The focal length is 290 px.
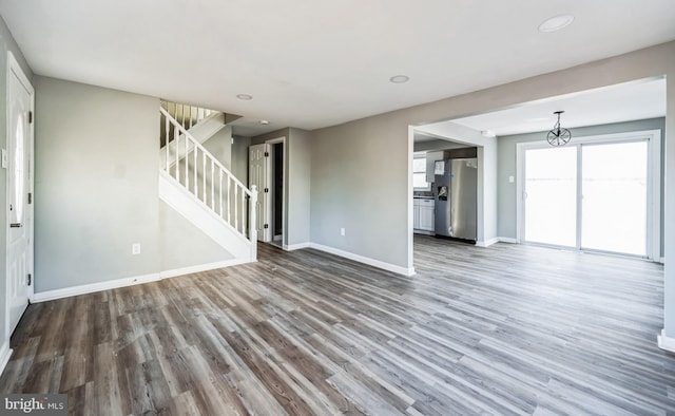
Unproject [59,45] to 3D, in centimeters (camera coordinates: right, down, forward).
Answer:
(-223, -130, 235)

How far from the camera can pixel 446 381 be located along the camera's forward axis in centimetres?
184

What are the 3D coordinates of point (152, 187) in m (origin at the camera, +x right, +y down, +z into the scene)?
(-2.28, -0.25, 3.61)

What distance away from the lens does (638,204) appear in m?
4.96

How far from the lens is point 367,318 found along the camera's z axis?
2.73 m

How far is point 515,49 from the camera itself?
7.54 ft

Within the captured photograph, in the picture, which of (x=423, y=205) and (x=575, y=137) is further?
(x=423, y=205)

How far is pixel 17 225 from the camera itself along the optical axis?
2371 millimetres

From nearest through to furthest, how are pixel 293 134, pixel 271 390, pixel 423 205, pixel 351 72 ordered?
1. pixel 271 390
2. pixel 351 72
3. pixel 293 134
4. pixel 423 205

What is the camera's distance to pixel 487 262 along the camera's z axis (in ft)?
15.6

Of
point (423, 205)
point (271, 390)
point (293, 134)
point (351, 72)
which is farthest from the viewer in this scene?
point (423, 205)

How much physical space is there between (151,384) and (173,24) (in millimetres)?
2349

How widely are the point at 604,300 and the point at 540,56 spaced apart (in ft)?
8.78

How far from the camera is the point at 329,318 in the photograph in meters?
2.72

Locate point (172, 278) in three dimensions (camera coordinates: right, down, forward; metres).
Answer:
(-2.15, 0.91, 3.82)

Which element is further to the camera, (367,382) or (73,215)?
(73,215)

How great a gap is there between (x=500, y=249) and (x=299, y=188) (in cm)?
409

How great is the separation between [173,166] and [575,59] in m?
5.05

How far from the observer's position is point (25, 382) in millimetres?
1757

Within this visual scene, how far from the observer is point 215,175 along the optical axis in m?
5.12

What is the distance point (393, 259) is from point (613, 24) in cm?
319

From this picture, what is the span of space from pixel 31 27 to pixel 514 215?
7.45 meters

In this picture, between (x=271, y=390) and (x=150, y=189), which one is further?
(x=150, y=189)
